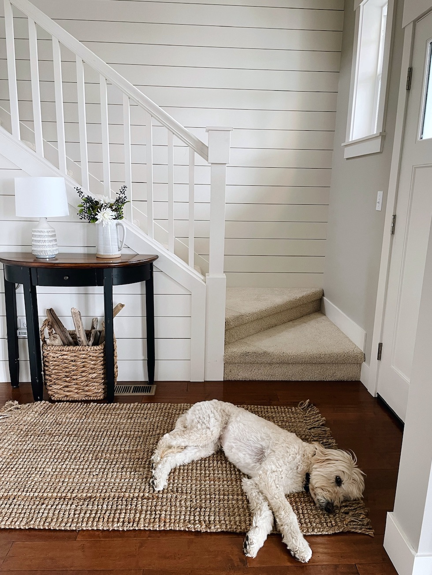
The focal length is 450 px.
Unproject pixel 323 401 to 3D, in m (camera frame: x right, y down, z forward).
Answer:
(0.63, 0.67, 2.67)

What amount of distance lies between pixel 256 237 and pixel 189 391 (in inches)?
61.5

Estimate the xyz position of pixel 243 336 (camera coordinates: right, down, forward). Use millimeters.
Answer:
(193, 345, 3184)

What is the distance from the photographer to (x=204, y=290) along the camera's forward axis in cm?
276

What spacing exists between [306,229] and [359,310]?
1.03m

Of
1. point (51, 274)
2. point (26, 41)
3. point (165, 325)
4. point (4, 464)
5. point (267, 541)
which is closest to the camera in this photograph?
point (267, 541)

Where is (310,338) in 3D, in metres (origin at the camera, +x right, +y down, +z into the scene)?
(0.66, 0.36, 3.17)

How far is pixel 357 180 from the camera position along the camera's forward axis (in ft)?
10.2

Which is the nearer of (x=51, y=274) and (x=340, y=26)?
(x=51, y=274)

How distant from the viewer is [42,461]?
201cm

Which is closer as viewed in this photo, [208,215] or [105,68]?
[105,68]

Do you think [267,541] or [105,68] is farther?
[105,68]

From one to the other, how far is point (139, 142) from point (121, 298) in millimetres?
1428

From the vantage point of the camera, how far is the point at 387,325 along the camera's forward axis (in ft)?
8.53

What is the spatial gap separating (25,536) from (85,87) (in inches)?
121

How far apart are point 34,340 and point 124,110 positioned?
138 cm

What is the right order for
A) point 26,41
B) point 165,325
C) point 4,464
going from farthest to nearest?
point 26,41 → point 165,325 → point 4,464

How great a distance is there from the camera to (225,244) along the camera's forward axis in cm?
380

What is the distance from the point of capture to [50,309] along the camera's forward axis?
2.64 meters

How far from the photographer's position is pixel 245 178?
12.1 feet

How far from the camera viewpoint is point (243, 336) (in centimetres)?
318

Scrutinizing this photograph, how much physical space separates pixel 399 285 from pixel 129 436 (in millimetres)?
1615

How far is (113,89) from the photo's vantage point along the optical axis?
11.4 ft
